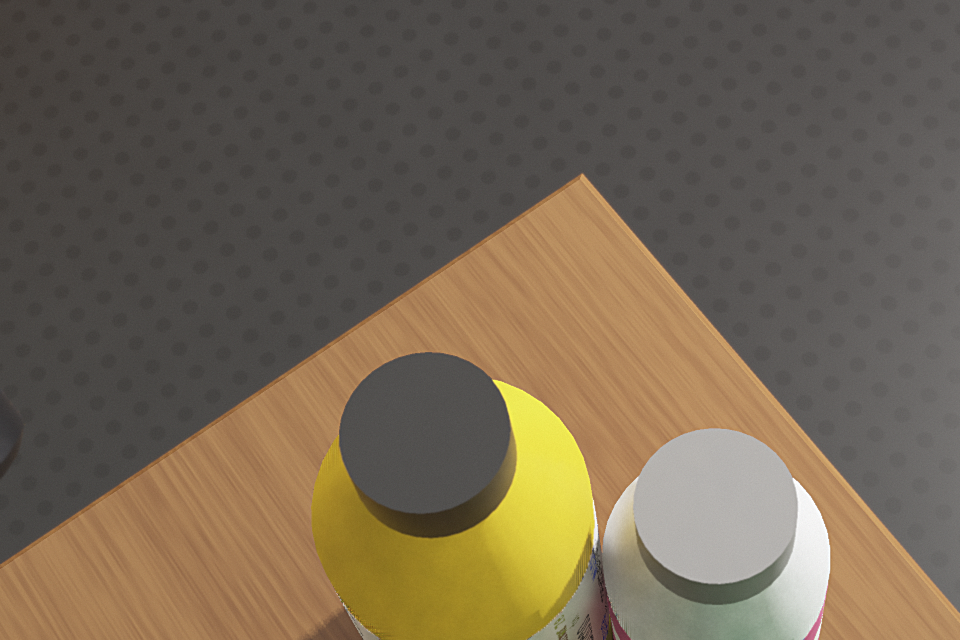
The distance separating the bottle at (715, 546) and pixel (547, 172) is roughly 0.970 m.
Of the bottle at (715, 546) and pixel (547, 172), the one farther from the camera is pixel (547, 172).
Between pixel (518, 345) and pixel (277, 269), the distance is 0.840 m.
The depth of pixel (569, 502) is 0.369 m.
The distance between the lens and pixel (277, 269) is 1.311 m.
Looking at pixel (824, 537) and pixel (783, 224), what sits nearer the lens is pixel (824, 537).
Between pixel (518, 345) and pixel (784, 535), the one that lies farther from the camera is pixel (518, 345).
